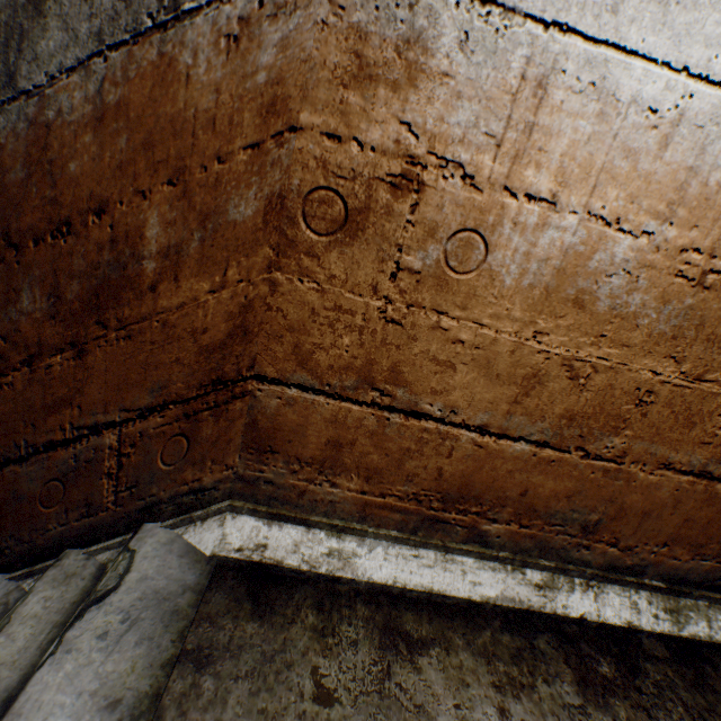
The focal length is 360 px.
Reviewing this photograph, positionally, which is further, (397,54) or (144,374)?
(144,374)

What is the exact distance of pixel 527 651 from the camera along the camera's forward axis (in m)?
1.15

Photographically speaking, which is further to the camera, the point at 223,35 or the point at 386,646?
the point at 386,646

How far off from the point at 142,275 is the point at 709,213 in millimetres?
1470

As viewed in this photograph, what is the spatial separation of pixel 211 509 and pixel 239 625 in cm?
34

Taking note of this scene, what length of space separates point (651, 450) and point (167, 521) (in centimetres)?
160

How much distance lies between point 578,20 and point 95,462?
1.71 meters

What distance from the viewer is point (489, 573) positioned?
126 cm

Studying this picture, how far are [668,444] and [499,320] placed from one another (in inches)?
28.4

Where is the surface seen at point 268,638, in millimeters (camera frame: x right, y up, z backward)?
(-252, -761, -988)

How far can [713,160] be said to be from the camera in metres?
0.88

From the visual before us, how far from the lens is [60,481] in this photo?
45.2 inches

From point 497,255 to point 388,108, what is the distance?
1.44 ft

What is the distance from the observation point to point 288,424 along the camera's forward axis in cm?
110

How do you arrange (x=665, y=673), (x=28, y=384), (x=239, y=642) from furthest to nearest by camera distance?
(x=665, y=673), (x=28, y=384), (x=239, y=642)

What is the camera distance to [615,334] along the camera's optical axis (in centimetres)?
102

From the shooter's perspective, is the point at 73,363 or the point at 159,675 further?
the point at 73,363

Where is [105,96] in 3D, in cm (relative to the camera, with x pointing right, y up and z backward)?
(-57, 59, -81)

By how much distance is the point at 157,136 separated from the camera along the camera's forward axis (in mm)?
839

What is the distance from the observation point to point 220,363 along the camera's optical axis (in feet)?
3.37

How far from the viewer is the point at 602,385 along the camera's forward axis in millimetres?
1078

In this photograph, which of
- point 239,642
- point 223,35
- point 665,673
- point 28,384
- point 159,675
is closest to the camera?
point 223,35

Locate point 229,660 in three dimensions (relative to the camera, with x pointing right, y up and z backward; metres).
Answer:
(-0.33, -0.76, -0.92)
